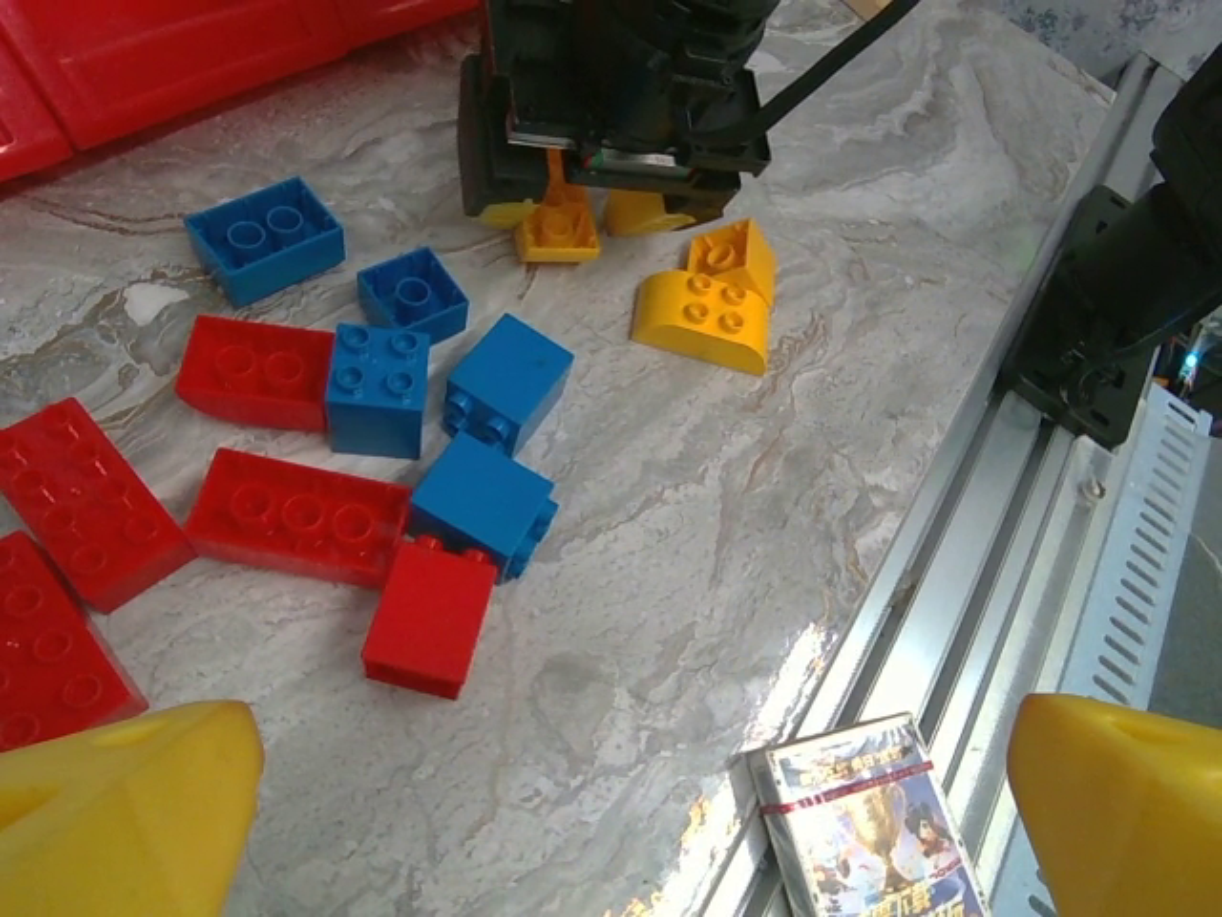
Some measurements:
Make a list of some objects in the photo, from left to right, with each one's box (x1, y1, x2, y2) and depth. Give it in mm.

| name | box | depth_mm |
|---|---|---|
| red toy brick | [0, 399, 195, 613] | 227 |
| red toy brick | [0, 533, 147, 751] | 207 |
| red plastic bin | [0, 0, 349, 147] | 275 |
| red toy brick | [176, 315, 334, 432] | 260 |
| blue toy brick | [185, 178, 346, 308] | 281 |
| red toy brick | [185, 449, 411, 588] | 241 |
| blue toy brick | [325, 325, 430, 458] | 252 |
| blue toy brick | [357, 246, 470, 344] | 296 |
| red toy brick | [363, 537, 498, 699] | 230 |
| blue toy brick | [409, 434, 558, 581] | 249 |
| blue toy brick | [443, 315, 573, 455] | 271 |
| yellow toy brick | [477, 201, 540, 229] | 302 |
| yellow toy brick | [603, 189, 695, 237] | 338 |
| yellow toy brick | [632, 271, 769, 374] | 323 |

